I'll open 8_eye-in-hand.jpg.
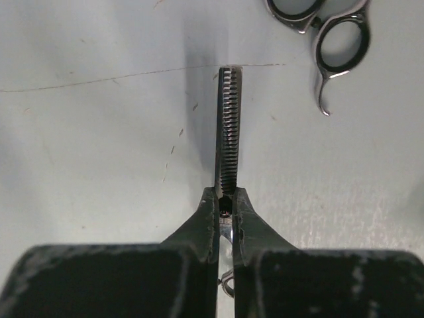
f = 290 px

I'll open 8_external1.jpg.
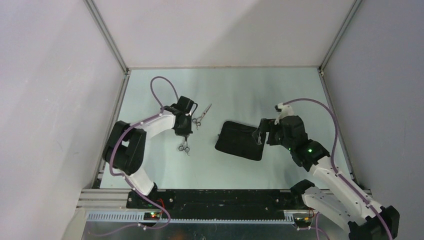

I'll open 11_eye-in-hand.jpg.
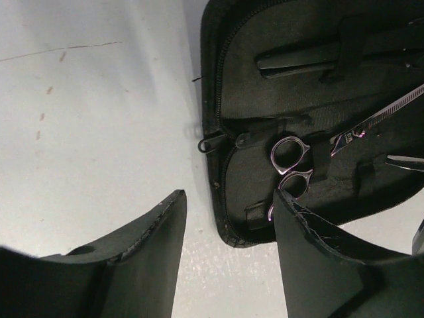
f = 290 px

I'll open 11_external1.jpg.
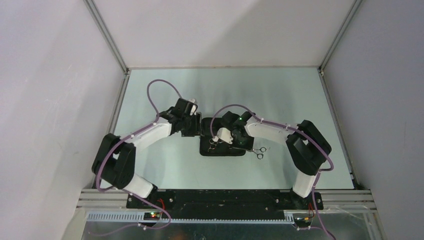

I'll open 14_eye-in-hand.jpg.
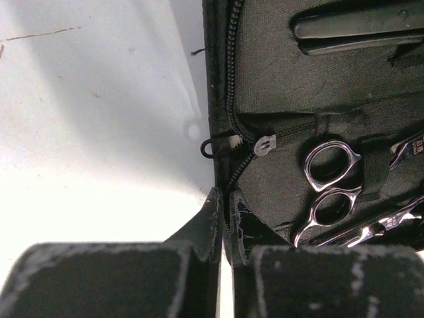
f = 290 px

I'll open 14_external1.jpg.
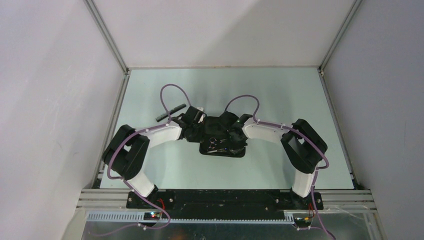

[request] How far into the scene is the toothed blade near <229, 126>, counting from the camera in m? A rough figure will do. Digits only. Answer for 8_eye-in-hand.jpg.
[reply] 0.12
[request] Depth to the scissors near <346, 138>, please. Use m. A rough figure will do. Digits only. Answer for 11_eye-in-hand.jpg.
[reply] 0.21
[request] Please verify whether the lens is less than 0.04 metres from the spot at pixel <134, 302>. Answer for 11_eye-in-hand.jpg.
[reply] no
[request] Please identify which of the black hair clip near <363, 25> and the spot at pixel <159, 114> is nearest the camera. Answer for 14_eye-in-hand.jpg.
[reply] black hair clip near <363, 25>
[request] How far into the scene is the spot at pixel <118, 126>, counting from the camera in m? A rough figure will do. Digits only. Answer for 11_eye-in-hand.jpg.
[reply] 0.18
